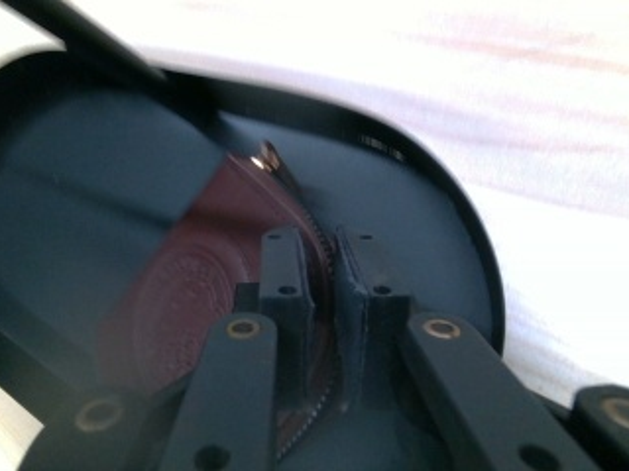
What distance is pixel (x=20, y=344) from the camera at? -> 0.210 metres
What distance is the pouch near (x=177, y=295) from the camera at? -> 0.124 metres
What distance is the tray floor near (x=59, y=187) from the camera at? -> 0.222 metres
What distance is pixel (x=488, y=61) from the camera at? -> 0.163 metres
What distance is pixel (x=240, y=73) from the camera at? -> 0.198 metres
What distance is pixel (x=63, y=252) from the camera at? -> 0.212 metres
